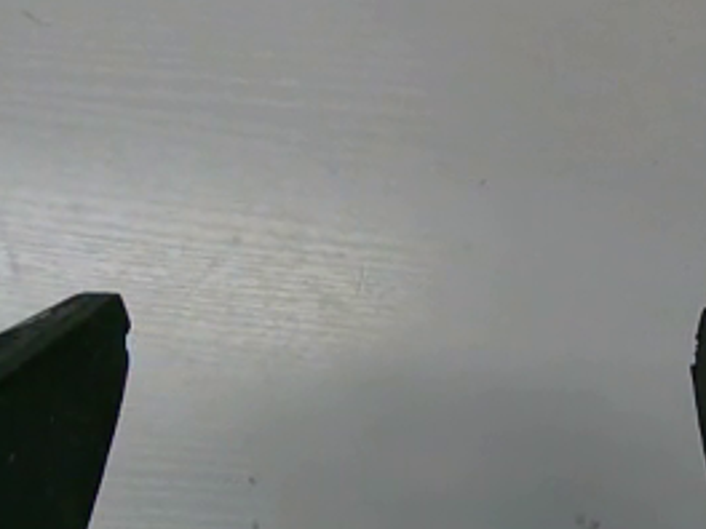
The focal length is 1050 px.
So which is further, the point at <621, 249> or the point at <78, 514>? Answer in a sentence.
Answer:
Of the point at <621, 249> and the point at <78, 514>, the one with the larger depth is the point at <621, 249>.
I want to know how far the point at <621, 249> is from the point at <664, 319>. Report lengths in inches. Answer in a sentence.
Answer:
Going straight from the point at <621, 249> to the point at <664, 319> covers 1.2 in.
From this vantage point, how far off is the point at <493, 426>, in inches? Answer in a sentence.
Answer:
The range from the camera to the point at <493, 426> is 14.6 in.
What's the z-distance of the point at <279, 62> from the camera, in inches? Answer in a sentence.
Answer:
The point at <279, 62> is at a depth of 15.1 in.
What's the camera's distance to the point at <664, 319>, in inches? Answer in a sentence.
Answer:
The camera is separated from the point at <664, 319> by 14.7 in.
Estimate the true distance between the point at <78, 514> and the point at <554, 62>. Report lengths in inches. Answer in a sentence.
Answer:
The point at <78, 514> and the point at <554, 62> are 11.3 in apart.
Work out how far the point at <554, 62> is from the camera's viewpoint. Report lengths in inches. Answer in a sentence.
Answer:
The estimated depth of the point at <554, 62> from the camera is 15.0 in.
